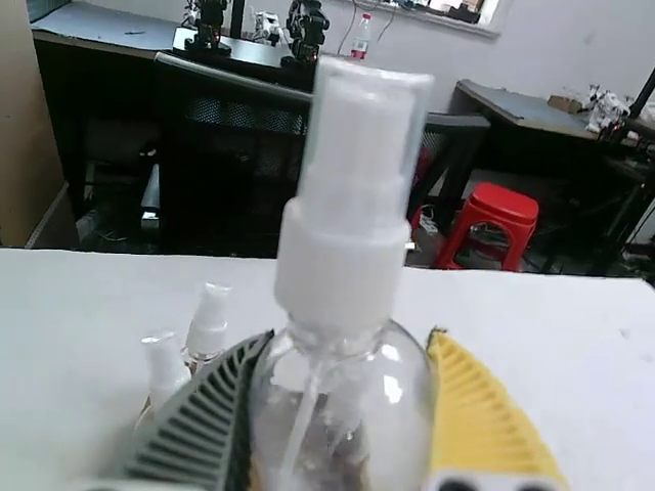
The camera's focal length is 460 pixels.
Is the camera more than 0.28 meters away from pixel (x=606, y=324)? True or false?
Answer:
True.
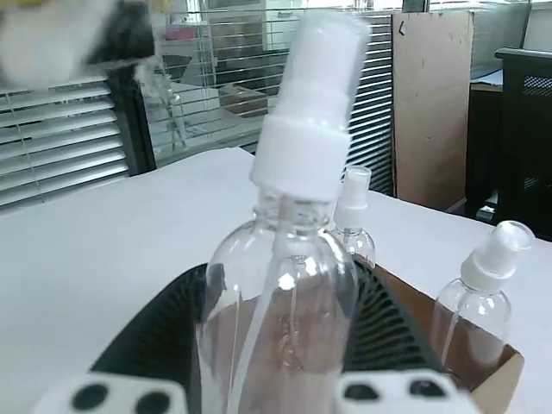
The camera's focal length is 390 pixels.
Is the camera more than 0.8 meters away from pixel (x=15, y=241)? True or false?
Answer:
False.
